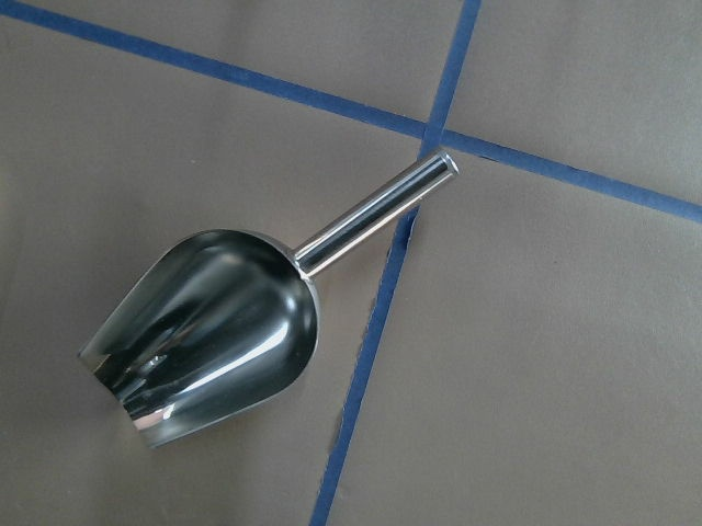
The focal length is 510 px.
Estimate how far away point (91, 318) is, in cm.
30.6
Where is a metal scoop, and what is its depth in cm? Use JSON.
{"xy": [213, 333], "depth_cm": 28.1}
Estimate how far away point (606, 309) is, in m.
0.314
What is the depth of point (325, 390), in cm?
31.2
